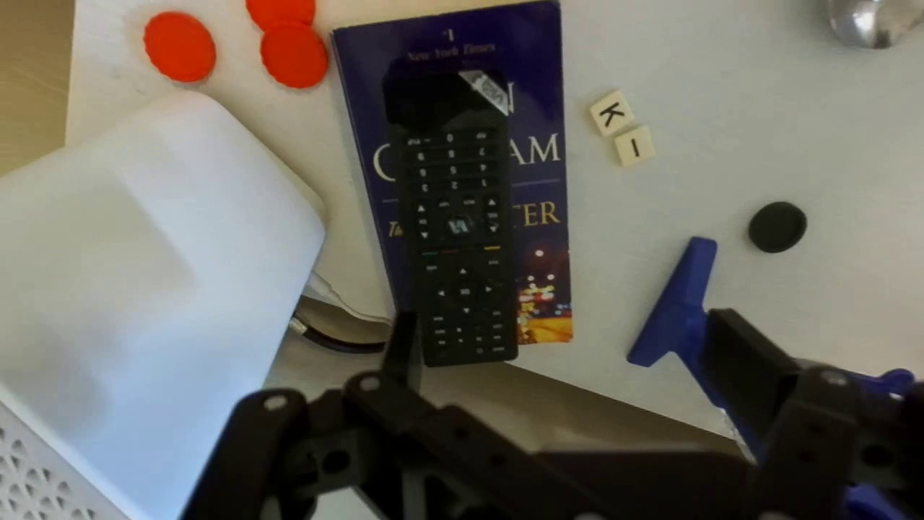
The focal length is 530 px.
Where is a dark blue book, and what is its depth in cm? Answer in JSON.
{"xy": [499, 38], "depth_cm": 24.2}
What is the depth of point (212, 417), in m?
0.16
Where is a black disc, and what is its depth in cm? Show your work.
Location: (777, 226)
Edges: (760, 209), (795, 244)
Span in the image = √((795 − 760)² + (244 − 209)²) = 49 px
True span ≈ 3.2 cm
Distance from the camera = focal length × true span ÷ span in the image = 530 × 3.2 ÷ 49 = 34.6 cm
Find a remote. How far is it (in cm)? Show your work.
Location: (447, 121)
Edges: (400, 223), (509, 213)
Span in the image = √((509 − 400)² + (223 − 213)²) = 109 px
True span ≈ 5.3 cm
Distance from the camera = focal length × true span ÷ span in the image = 530 × 5.3 ÷ 109 = 25.8 cm
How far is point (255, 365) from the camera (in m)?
0.19
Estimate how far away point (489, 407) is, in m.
0.40
